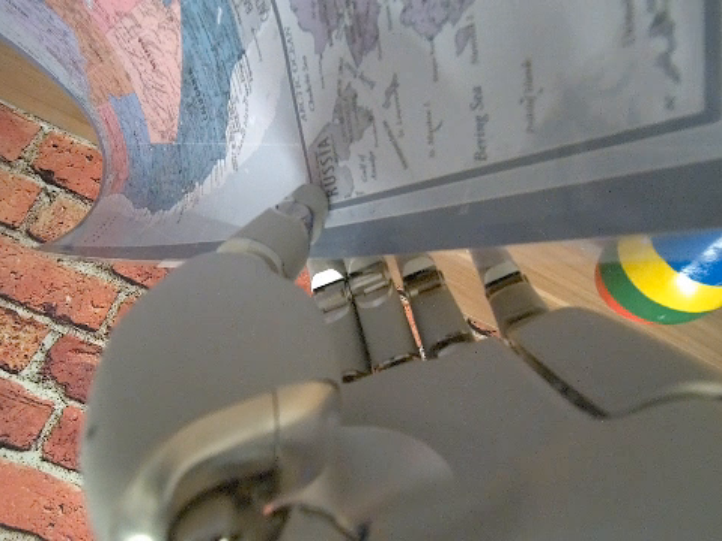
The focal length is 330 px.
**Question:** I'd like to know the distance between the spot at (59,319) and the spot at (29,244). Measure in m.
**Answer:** roughly 0.095 m

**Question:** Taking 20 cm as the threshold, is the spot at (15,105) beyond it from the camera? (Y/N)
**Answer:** Y

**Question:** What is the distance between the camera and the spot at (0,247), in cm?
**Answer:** roughly 38.3 cm

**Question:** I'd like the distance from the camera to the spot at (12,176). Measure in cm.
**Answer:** roughly 40.0 cm

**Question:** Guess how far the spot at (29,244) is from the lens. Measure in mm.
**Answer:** roughly 393 mm

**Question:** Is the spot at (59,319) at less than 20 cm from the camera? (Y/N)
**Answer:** N

